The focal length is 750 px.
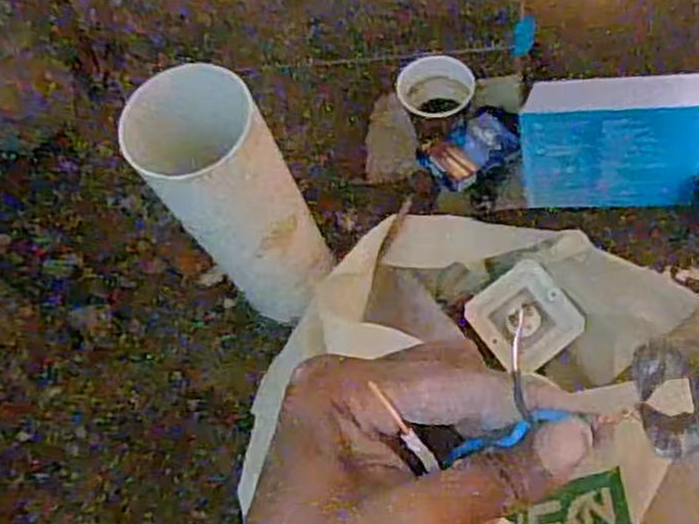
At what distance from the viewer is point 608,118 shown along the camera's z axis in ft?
2.158

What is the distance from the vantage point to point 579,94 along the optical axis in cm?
65.2

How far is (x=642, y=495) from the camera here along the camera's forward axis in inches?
22.16

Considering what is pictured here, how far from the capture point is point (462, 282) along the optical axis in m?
0.695

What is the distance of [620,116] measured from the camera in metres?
0.655

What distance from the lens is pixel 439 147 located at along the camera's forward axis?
0.722 meters

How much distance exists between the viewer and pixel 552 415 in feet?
0.734

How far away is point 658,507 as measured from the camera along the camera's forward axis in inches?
24.44

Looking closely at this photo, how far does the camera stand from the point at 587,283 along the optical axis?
2.188 feet
